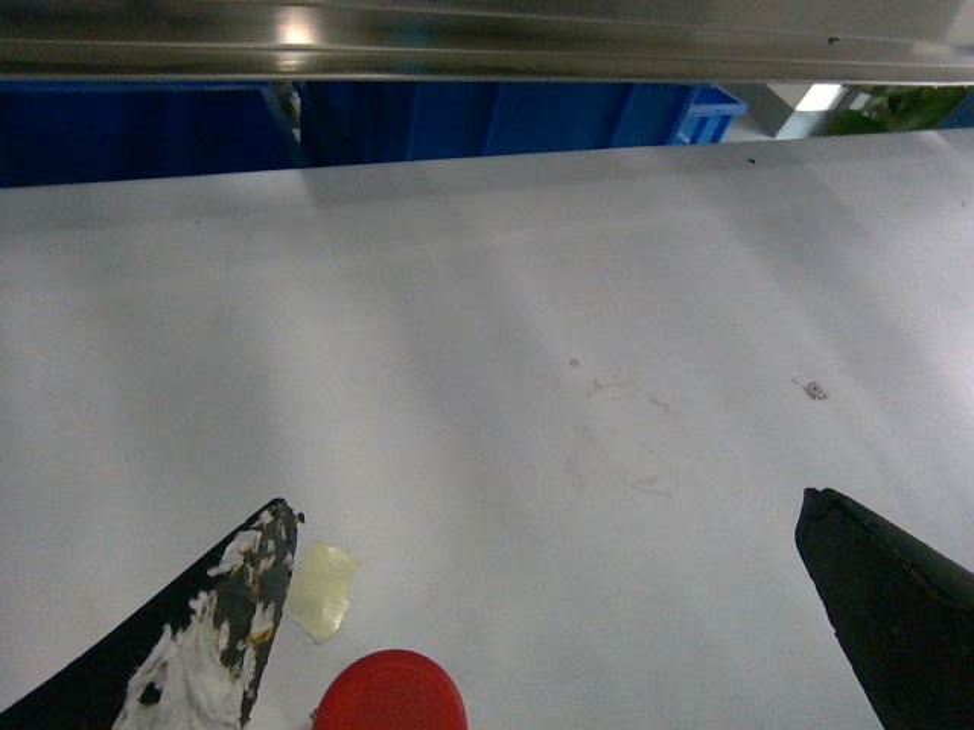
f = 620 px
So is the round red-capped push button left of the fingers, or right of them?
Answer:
left
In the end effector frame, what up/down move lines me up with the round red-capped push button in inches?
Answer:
down: 2.7 inches
